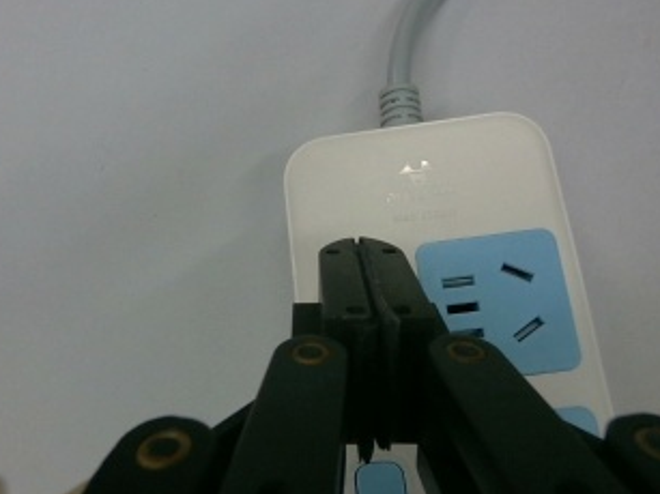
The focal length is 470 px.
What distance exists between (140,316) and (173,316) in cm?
1.1

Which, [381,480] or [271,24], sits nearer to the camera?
[381,480]

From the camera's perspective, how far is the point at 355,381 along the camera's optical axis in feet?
0.254

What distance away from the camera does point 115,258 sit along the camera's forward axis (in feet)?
0.506

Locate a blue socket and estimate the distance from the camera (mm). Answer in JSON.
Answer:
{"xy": [495, 299], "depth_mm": 113}

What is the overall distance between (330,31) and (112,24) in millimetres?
84

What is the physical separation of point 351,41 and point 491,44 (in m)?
0.048

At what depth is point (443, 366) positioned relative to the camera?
0.224 feet

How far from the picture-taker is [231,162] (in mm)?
158

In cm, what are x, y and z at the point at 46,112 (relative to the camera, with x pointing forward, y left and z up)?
(16.8, 10.5, 5.0)

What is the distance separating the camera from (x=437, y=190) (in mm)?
120

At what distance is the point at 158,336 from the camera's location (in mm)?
148

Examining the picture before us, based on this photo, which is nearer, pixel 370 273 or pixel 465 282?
pixel 370 273

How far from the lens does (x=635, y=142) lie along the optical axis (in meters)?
0.149

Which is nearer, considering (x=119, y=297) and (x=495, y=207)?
(x=495, y=207)

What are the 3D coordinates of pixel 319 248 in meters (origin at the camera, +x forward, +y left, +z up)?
(0.120, 0.003, 0.000)

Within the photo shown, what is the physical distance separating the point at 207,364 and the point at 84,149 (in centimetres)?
8.9

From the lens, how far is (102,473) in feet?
0.171
